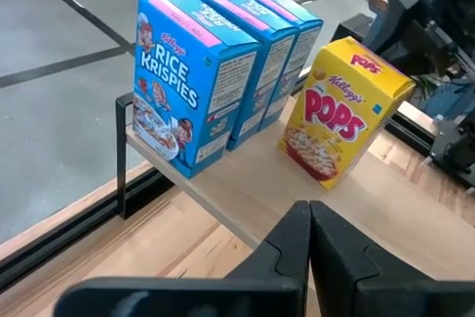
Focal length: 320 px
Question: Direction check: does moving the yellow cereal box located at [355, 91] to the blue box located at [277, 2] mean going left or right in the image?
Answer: left

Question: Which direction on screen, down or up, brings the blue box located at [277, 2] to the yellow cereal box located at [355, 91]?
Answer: down

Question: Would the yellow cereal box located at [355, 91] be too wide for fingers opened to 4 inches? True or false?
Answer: false

